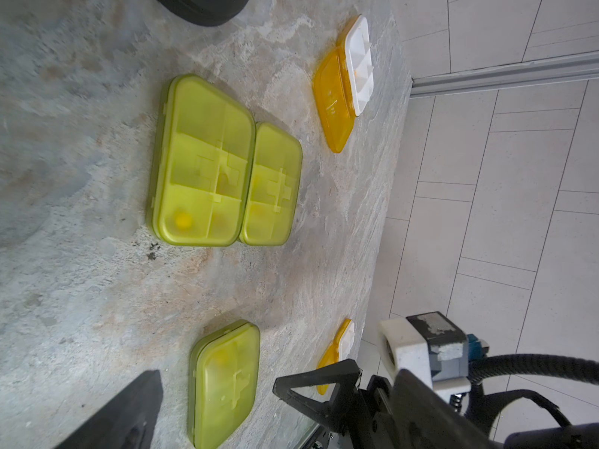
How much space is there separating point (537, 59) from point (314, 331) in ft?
2.049

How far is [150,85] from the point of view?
0.138 metres

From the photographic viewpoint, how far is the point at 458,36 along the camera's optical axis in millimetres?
502

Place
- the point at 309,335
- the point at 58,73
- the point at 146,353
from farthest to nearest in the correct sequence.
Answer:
the point at 309,335 → the point at 146,353 → the point at 58,73

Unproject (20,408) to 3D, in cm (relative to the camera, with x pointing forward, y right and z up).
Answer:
(10.6, -13.6, -8.4)

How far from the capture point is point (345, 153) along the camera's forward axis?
36.9 cm

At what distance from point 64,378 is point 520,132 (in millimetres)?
759

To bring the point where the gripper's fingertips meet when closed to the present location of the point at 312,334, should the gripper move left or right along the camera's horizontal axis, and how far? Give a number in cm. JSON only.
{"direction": "right", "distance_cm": 2.7}

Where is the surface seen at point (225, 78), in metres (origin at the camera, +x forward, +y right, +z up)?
(0.180, -0.054, 0.098)

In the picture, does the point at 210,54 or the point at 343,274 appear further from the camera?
the point at 343,274

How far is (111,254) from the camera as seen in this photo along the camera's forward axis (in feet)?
0.431

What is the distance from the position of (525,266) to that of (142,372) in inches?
26.50

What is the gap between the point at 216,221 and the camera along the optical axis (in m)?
0.167

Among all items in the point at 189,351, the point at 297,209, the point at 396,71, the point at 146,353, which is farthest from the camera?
the point at 396,71

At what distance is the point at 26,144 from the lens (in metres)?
0.098

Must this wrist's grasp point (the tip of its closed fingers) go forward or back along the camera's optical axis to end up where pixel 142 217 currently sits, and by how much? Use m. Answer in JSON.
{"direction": "forward", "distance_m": 0.052}

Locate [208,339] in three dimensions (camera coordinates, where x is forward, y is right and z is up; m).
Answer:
(0.198, -0.076, -0.089)

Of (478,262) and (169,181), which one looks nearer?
(169,181)

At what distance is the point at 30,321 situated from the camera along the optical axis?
0.105m

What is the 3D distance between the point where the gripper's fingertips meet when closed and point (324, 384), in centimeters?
17.7

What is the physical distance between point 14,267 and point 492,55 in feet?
2.406

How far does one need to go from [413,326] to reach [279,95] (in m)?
0.209

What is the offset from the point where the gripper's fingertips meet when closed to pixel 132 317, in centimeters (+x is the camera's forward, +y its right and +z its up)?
(5.4, -9.6, 0.0)

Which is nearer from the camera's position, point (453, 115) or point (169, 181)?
point (169, 181)

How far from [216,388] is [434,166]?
63.3 cm

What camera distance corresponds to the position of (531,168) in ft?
1.795

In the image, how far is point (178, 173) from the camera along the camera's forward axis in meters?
0.140
